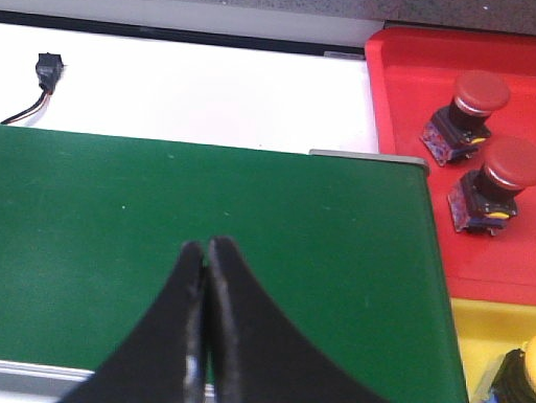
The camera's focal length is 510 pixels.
Which side of centre would the yellow plastic tray at column 492, row 329 appear on in a copy of this photo wrongly mirrored left-to-right once, left or right?
Answer: left
If x were measured rightward from the left edge, which of the red plastic tray at column 416, row 65 and the image centre would have the higher x, the centre or the object?
Answer: the object
